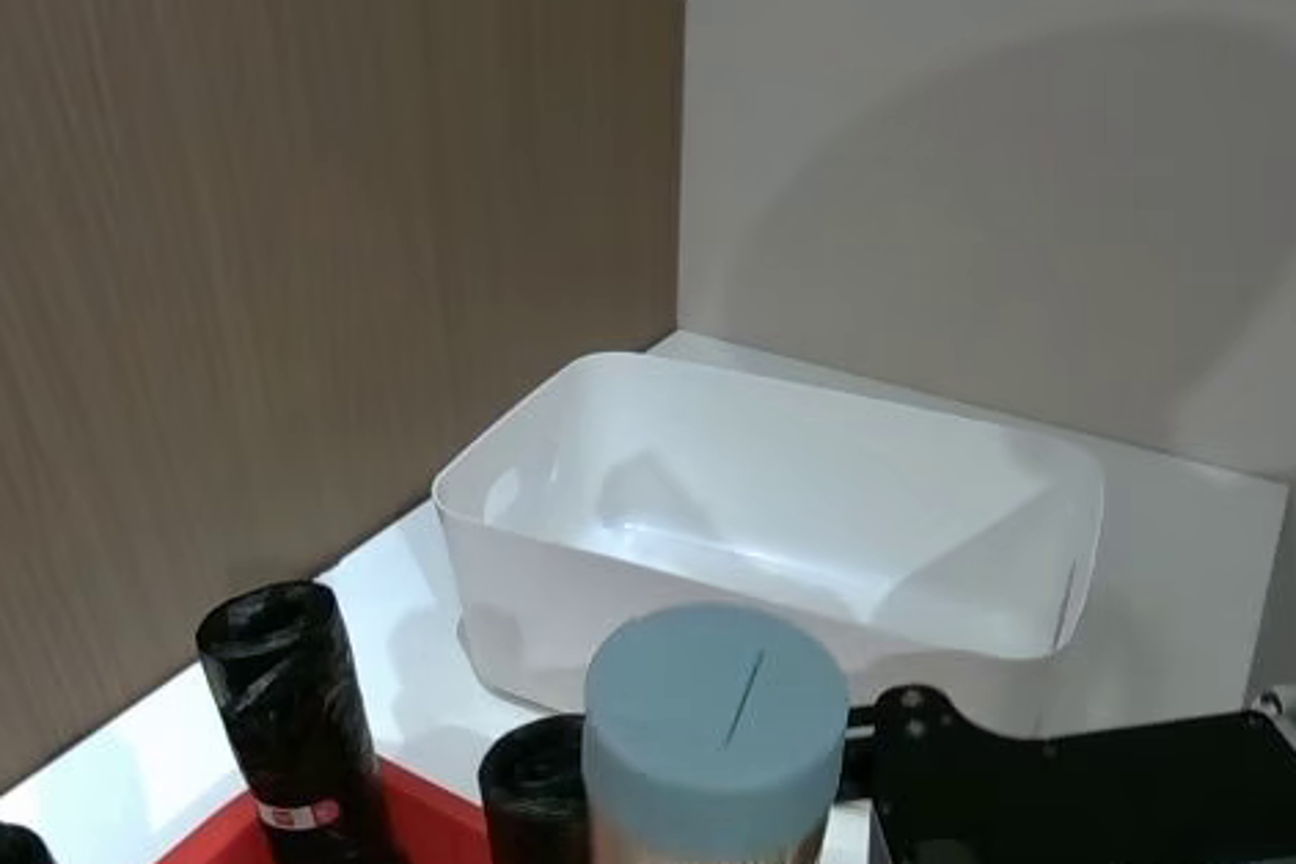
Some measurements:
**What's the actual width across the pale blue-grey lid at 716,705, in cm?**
Close to 4.5cm.

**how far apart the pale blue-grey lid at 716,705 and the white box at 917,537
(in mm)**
It's about 452mm.

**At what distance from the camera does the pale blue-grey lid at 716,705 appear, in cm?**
19.6cm.

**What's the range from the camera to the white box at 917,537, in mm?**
Somewhere near 624mm.

